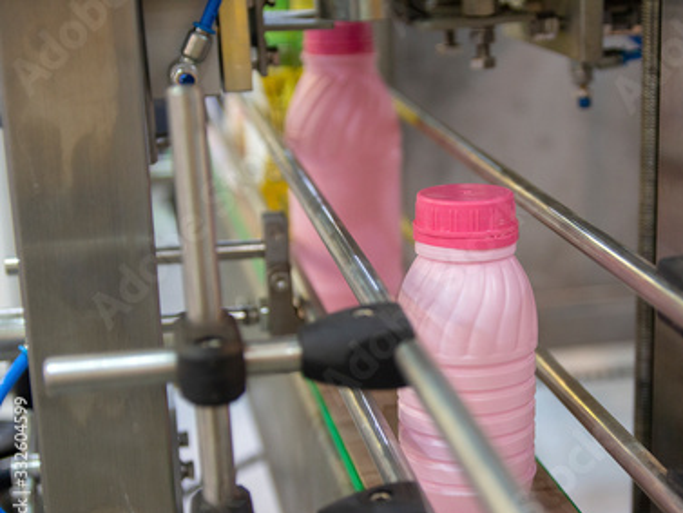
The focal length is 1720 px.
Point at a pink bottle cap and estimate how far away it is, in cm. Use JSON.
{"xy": [466, 216], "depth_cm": 71.2}
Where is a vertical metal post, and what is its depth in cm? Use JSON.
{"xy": [200, 281], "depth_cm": 58.9}
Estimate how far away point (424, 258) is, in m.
0.73
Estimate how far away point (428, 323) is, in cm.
72.6
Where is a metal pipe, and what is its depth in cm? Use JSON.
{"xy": [156, 367], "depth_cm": 58.1}
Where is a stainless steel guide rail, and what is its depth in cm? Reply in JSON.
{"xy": [663, 492], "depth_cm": 65.9}
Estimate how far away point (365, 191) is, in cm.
101.0
